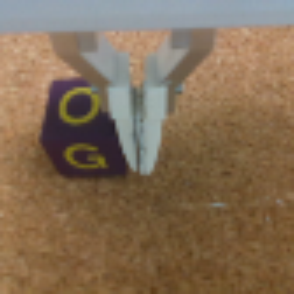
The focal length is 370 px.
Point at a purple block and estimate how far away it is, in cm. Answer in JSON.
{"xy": [92, 148], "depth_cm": 15.9}
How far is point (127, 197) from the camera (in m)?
0.185
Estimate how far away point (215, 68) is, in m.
0.235
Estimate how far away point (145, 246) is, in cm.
17.2
